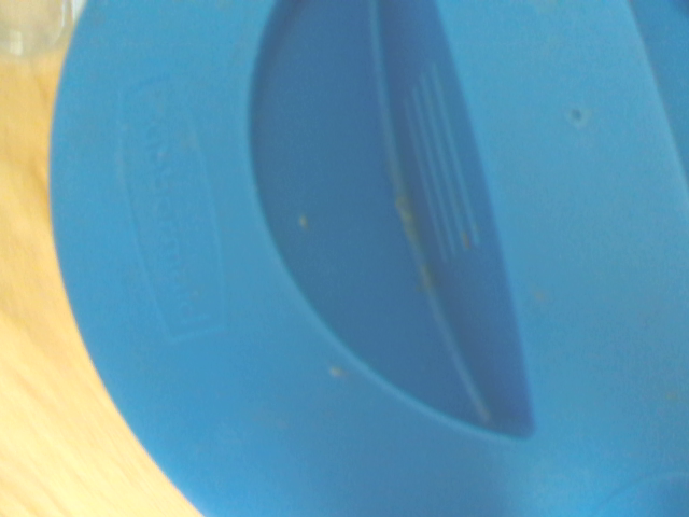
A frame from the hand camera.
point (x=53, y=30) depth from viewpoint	37 centimetres
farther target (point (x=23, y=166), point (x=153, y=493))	point (x=153, y=493)
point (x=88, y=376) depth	41 centimetres
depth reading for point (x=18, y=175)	38 centimetres
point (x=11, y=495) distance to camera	41 centimetres
